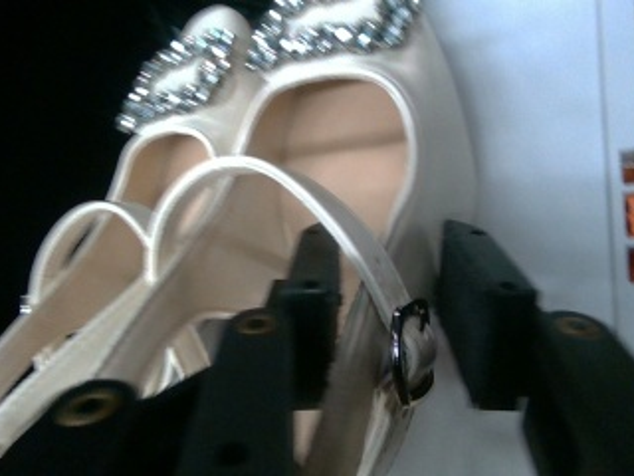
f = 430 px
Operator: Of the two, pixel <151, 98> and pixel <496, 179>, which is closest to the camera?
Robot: Pixel <496, 179>
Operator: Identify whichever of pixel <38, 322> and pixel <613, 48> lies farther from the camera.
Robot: Pixel <38, 322>
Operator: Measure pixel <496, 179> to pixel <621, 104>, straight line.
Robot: 3.9 cm
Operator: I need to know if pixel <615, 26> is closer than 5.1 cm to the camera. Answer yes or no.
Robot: No
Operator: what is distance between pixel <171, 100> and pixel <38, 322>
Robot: 9.1 cm
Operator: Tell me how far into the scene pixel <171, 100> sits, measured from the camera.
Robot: 16.8 cm
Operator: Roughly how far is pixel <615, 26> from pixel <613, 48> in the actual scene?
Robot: 0.7 cm
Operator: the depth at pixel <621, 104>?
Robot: 11.4 cm
